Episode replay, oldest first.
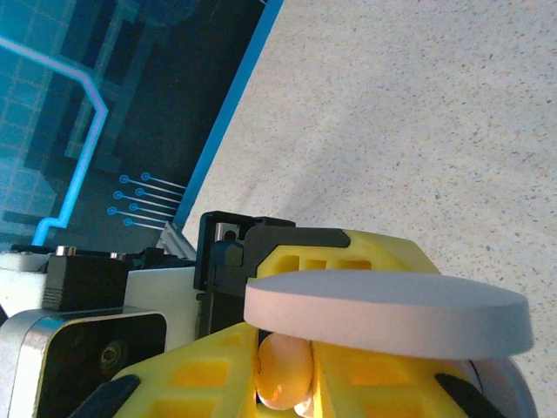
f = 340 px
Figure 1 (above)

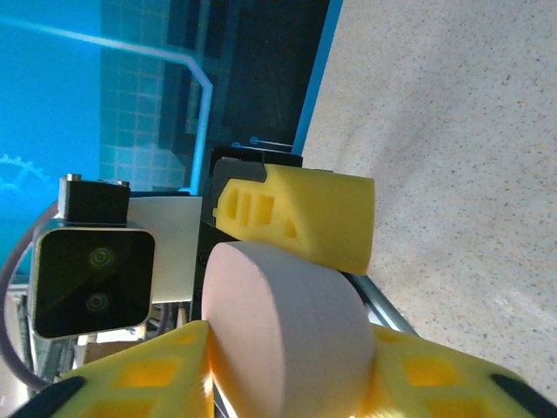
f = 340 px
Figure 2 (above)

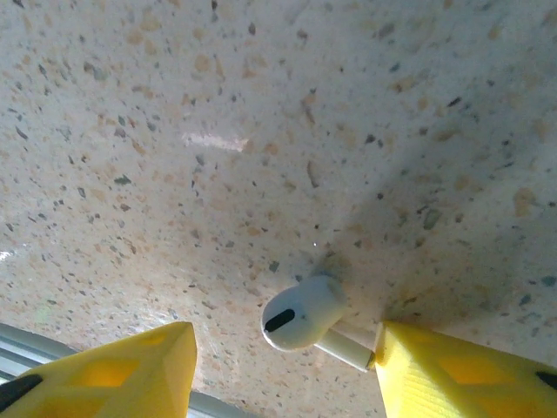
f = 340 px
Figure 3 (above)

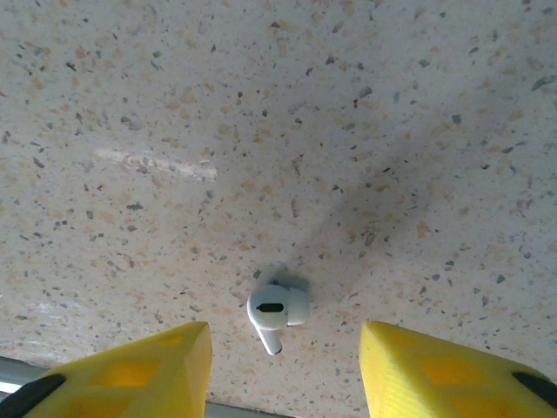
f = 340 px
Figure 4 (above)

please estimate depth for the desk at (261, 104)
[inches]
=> ~3.7 inches.
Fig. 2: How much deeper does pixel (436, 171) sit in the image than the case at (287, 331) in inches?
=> ~13.5 inches.
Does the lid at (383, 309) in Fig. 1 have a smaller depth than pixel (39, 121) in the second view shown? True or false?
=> True.
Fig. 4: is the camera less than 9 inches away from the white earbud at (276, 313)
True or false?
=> True.
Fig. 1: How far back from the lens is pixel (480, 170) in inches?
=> ~13.2 inches.
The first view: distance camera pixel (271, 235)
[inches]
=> ~4.6 inches.
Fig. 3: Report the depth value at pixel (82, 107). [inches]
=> ~3.4 inches.
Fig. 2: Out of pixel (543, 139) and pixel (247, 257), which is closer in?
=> Pixel (247, 257).
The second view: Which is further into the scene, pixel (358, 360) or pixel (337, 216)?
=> Pixel (337, 216).
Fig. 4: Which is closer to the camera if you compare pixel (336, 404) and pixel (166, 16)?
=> Pixel (166, 16).
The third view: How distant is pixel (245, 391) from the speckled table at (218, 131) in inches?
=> ~4.0 inches.
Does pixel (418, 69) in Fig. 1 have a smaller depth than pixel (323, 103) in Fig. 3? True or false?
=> False.
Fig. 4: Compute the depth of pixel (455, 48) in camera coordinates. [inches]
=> ~3.3 inches.
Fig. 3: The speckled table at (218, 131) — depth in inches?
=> ~3.0 inches.
